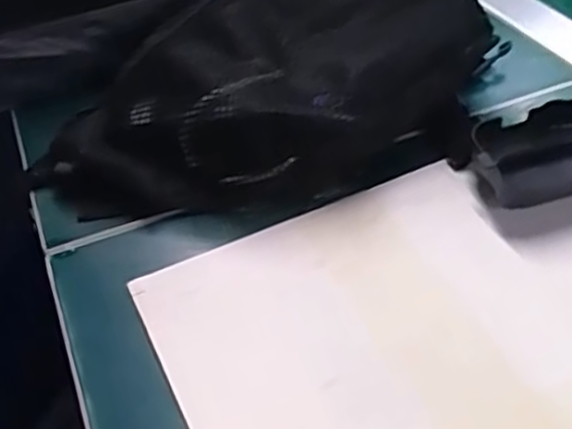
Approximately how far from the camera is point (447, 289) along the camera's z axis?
0.337 metres

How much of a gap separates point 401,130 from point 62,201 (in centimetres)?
19.0

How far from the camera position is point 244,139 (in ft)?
1.224

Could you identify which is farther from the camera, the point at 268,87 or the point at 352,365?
the point at 268,87

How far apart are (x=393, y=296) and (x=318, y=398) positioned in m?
0.062

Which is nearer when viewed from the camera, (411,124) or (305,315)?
(305,315)

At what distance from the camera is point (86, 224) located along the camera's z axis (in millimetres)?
378

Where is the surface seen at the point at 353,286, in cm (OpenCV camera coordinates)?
(3.1, 3.3, 33.7)

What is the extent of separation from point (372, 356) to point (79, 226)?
171 mm

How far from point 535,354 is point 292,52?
0.197 meters

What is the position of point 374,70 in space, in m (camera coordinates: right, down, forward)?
(0.047, -0.076, 0.372)

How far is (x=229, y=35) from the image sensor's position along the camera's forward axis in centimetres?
40.6

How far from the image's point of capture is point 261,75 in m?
0.373

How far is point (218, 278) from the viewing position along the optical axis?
34.6 centimetres

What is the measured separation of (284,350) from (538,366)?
10.8cm

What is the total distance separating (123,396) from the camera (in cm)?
30.3

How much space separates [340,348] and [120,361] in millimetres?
96

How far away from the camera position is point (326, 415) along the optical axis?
293 millimetres

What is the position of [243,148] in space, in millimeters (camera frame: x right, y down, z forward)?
(-23, -35, 375)

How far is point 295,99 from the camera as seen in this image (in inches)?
14.52

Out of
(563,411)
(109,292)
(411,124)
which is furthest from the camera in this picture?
(411,124)

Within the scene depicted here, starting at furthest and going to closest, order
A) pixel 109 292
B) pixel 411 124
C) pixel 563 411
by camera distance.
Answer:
1. pixel 411 124
2. pixel 109 292
3. pixel 563 411

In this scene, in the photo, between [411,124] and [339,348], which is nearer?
[339,348]
